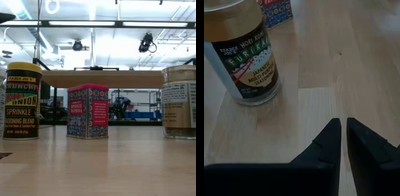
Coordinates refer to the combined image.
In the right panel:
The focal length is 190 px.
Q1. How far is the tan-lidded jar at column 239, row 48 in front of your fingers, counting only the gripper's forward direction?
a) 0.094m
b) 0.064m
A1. b

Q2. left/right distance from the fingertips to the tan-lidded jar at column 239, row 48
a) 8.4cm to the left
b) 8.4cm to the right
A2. a

